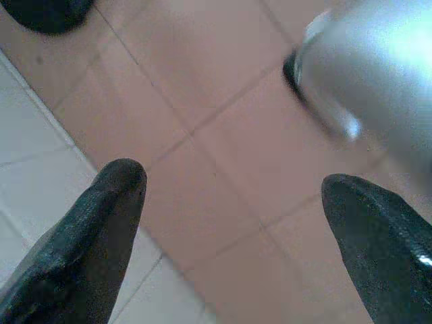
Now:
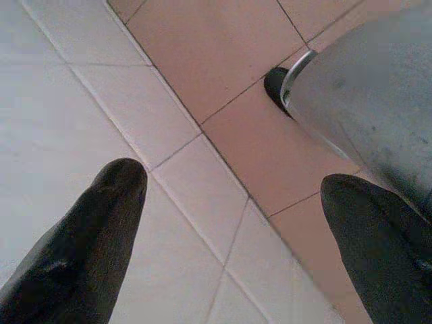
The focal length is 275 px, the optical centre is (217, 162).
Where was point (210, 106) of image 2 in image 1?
hidden
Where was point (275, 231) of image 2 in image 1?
[189, 283]
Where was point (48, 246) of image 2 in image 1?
on the gripper
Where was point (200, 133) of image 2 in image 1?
hidden
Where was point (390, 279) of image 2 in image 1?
on the gripper
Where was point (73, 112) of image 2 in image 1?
out of view
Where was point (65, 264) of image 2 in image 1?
on the gripper
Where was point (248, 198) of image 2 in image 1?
[164, 254]
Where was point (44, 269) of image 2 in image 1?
on the gripper
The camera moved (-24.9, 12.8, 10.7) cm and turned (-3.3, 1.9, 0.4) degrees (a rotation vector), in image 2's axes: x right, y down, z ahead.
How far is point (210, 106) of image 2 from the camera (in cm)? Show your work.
In image 1: hidden, so can't triangulate
Depth by eye ≈ 63.6 cm
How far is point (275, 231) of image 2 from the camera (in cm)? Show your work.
In image 1: (189, 283)
Lens distortion: small
Without the rotation = (189, 283) rotated by (3.3, -1.9, -0.4) degrees = (181, 265)
Disparity in x = 181 - 275 = -94 px
Pixels from centre = 181 - 217 = -36 px
Depth = (focal length × move right - pixels from centre × move ahead) / disparity = (275 × (-24.9) - (-36) × 10.7) / (-94) = (-6847.5 - (-385.2)) / (-94) = -6462.3 / (-94) = 68.7 cm
